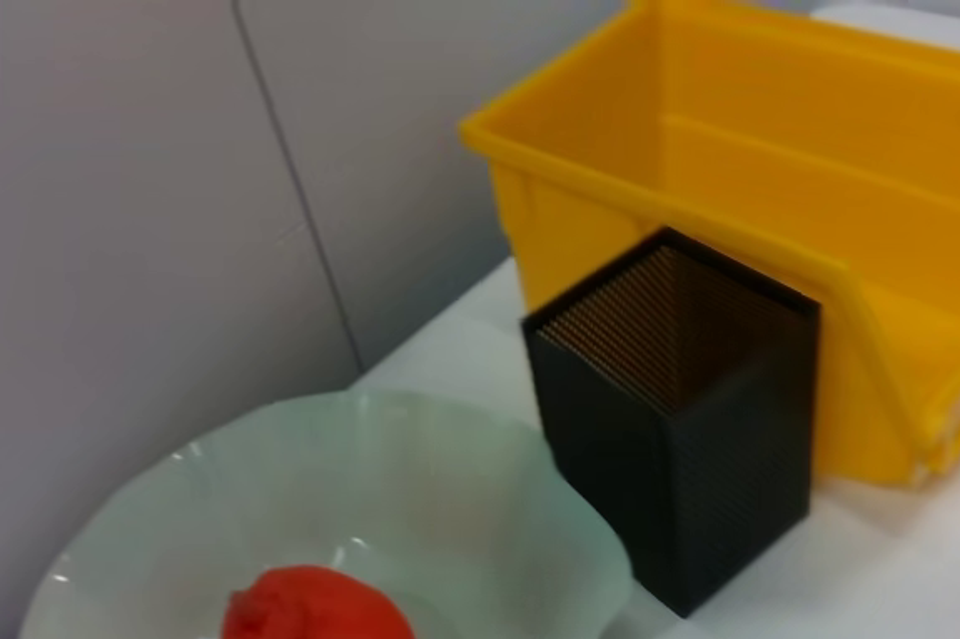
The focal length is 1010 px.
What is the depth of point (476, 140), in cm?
43.1
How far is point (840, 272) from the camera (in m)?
0.327
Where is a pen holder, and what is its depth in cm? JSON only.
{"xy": [682, 434], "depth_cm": 31.7}
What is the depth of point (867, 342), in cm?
34.1
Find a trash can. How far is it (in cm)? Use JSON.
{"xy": [782, 167], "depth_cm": 48.6}
